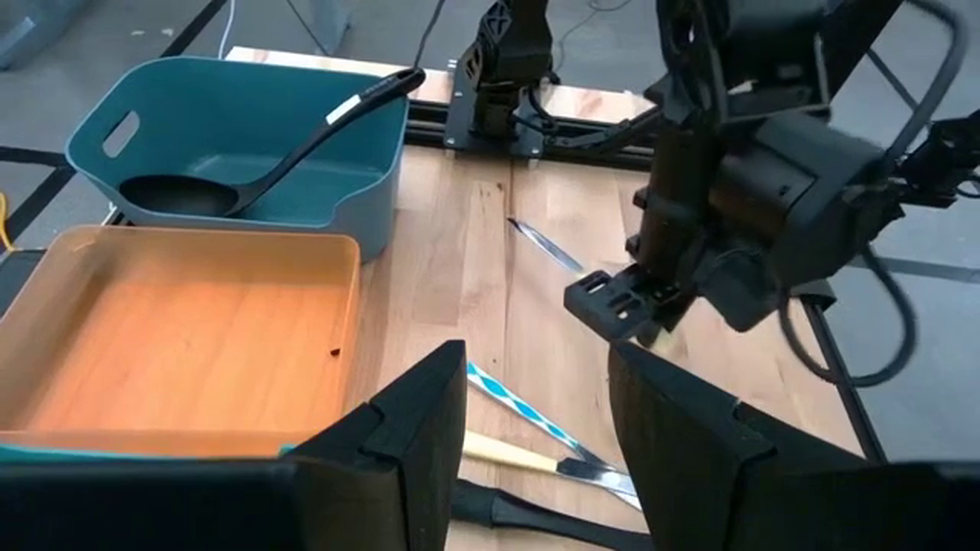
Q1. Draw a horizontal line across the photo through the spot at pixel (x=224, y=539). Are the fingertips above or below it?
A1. above

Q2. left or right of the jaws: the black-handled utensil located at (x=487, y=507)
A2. left

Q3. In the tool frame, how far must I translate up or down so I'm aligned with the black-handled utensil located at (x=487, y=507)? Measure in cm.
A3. down by 22.8 cm

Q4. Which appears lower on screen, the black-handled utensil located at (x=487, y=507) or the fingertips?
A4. the black-handled utensil located at (x=487, y=507)

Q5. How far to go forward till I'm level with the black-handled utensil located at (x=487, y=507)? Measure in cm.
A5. 19.0 cm

